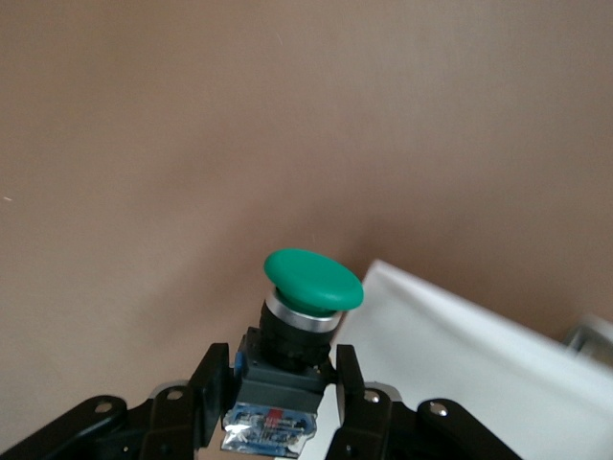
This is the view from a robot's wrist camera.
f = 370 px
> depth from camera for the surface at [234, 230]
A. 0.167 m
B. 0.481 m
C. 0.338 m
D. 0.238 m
C.
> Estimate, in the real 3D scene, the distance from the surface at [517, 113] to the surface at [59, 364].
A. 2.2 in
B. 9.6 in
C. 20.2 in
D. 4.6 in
C.
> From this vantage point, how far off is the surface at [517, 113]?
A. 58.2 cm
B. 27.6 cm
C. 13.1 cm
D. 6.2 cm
B.
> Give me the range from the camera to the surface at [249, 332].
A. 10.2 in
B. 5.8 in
B.
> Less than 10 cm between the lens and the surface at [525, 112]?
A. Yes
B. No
B.
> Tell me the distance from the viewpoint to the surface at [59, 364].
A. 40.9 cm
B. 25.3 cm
A.
